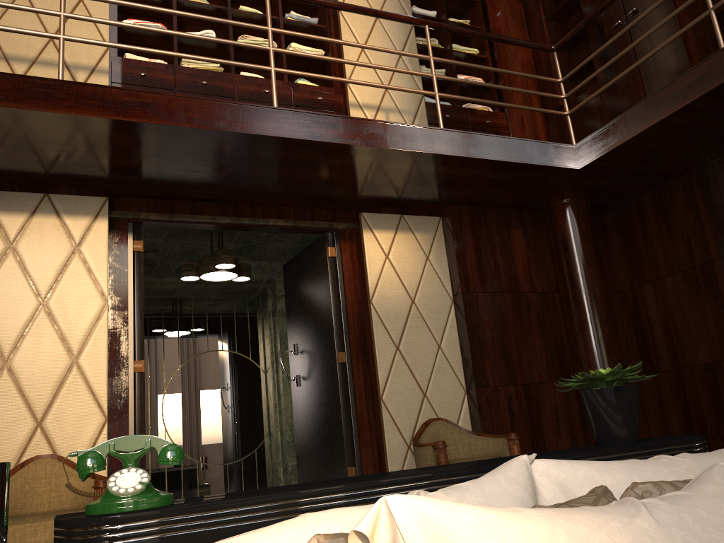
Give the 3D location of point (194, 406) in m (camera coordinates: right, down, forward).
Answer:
(-1.36, 1.10, 5.11)

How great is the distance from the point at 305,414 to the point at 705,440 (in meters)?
2.95

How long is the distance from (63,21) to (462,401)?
2965mm

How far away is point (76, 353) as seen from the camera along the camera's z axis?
3108 millimetres

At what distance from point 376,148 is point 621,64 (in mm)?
2158

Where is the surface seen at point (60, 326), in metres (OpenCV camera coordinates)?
(-1.50, 0.27, 3.11)

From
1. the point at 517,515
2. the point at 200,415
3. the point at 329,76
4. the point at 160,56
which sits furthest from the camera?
the point at 200,415

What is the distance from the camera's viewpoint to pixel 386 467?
363 cm

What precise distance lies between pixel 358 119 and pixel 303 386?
190 cm

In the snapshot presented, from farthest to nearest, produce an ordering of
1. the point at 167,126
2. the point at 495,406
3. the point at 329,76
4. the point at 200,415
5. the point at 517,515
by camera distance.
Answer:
1. the point at 200,415
2. the point at 495,406
3. the point at 329,76
4. the point at 167,126
5. the point at 517,515

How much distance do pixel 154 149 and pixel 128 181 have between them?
409mm

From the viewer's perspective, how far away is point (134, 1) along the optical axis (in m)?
4.04

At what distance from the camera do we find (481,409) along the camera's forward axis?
12.6ft

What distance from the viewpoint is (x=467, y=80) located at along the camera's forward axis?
373 cm

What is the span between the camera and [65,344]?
311 centimetres

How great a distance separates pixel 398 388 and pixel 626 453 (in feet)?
7.64

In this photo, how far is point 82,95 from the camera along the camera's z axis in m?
2.73

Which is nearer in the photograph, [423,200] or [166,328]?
[423,200]

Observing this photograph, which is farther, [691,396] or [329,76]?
[691,396]

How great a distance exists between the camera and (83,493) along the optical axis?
116cm

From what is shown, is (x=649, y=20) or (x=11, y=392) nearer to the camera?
(x=11, y=392)

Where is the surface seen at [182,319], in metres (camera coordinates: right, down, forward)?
(-1.50, 0.41, 5.26)

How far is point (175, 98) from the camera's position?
290 centimetres
